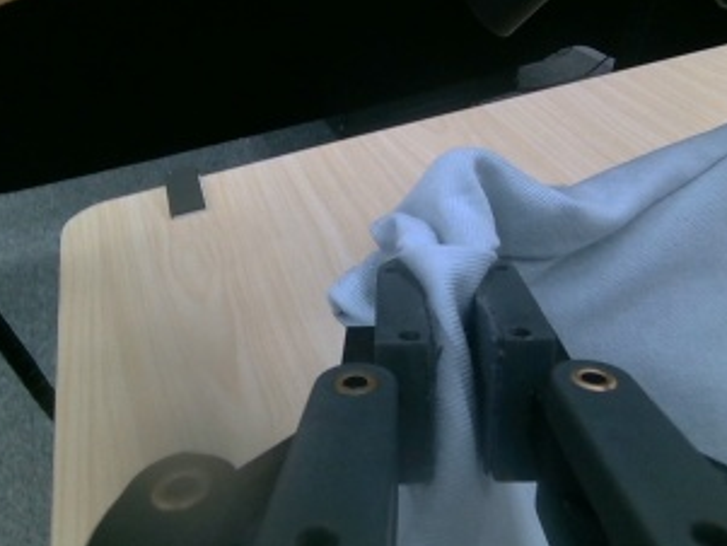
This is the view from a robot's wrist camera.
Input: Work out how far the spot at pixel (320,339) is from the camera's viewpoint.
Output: 244 millimetres
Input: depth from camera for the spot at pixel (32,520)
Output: 915 millimetres
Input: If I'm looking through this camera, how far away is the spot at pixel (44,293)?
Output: 1299 millimetres
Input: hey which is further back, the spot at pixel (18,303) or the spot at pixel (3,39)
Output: the spot at pixel (18,303)
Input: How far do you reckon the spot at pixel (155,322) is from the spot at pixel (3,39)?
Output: 1131 millimetres
